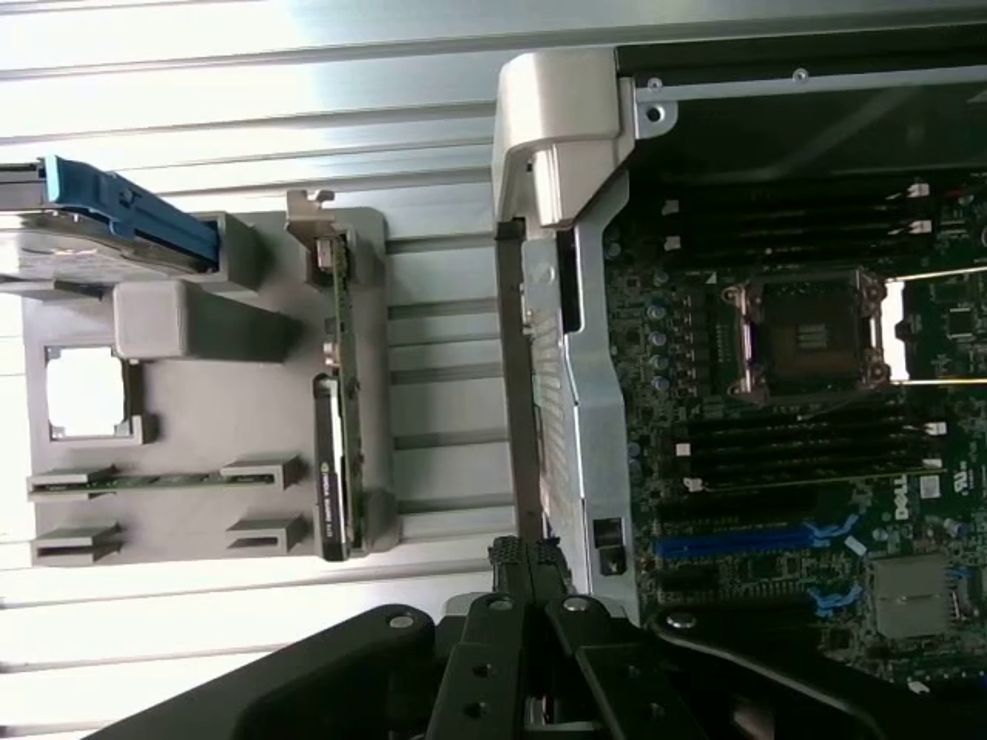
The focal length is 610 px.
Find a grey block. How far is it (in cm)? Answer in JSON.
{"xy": [165, 319], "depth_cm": 22.2}
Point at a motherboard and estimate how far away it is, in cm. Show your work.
Position in the image: (799, 322)
Opposite edges: (795, 182), (795, 634)
Apparent size = 634 - 182 = 452 px
Real size ≈ 26.5 cm
Distance = focal length * real size / apparent size = 610 * 26.5 / 452 = 35.8 cm
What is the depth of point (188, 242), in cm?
29.5
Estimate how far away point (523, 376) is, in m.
0.352
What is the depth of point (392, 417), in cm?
36.9
